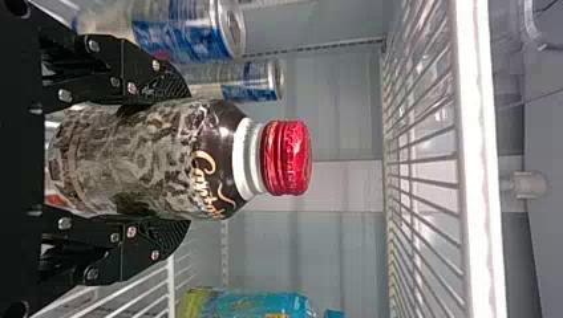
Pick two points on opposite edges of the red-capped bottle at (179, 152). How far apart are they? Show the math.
Actual span ≈ 5.8 cm
Opposite edges: (179, 100), (179, 219)
Apparent span = 219 − 100 = 119 px
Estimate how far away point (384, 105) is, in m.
0.46
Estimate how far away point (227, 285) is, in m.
0.52
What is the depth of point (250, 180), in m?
0.13
